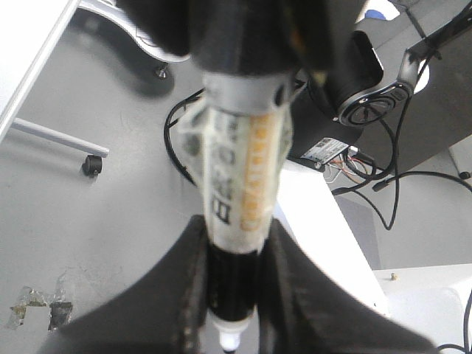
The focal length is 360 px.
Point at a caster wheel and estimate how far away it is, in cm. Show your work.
Position in the image: (92, 165)
Edge pixels: (90, 175), (93, 155)
Size in the image = sqrt((93 - 90)^2 + (175 - 155)^2) = 20 px
True size ≈ 6.6 cm
Distance = focal length * true size / size in the image = 360 * 6.6 / 20 = 118.8 cm
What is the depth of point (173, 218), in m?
1.210
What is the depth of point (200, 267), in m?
0.090
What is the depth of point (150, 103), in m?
1.408
